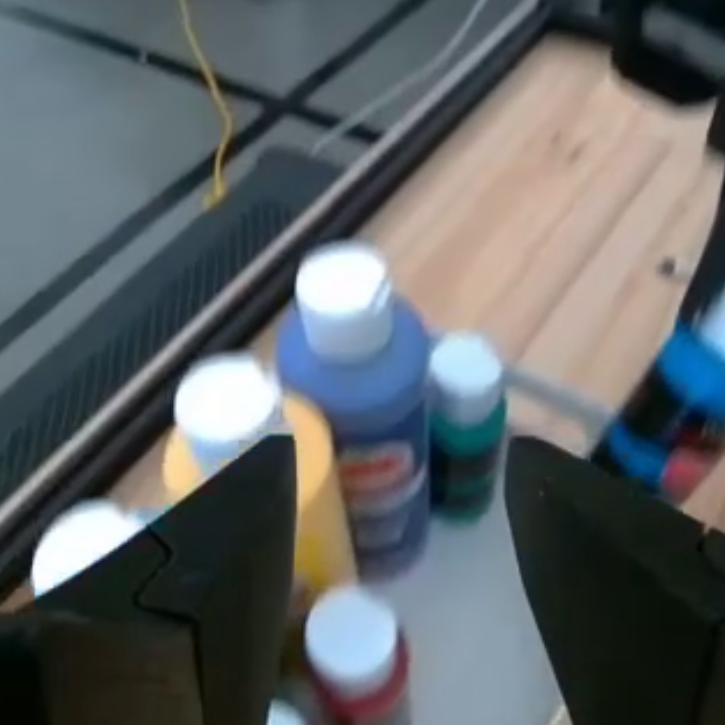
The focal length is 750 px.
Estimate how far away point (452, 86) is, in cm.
53.7
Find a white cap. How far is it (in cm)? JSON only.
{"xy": [343, 281], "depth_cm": 21.8}
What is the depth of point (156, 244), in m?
1.77
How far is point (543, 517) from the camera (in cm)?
9.1
